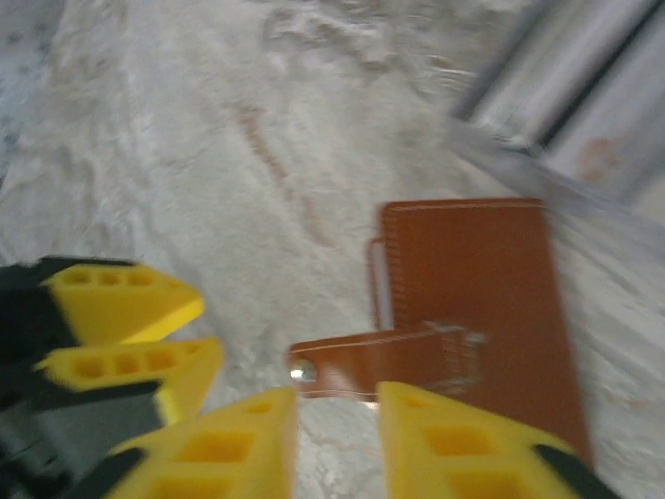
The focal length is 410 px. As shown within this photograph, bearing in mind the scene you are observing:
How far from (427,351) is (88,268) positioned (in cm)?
15.1

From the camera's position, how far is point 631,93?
11.5 centimetres

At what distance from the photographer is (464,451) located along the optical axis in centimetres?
7.3

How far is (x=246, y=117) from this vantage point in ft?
0.87

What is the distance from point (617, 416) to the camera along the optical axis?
5.83 inches

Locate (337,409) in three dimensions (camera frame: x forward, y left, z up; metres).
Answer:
(0.207, -0.002, -0.081)

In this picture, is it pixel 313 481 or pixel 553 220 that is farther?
pixel 313 481

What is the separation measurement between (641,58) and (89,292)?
211mm

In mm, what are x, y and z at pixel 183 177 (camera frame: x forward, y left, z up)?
(290, 108, 52)

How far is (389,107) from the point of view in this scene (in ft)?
0.70

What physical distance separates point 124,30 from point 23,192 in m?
0.20

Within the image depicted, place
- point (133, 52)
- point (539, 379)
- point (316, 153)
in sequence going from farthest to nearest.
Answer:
point (133, 52), point (316, 153), point (539, 379)

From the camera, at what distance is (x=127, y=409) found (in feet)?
0.45

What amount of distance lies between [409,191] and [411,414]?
0.463 feet

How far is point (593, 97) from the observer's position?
0.384 feet

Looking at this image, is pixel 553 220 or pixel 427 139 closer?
pixel 553 220

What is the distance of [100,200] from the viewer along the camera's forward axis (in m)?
0.34

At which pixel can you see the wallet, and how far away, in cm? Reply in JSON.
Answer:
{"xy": [483, 281], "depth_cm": 13.9}
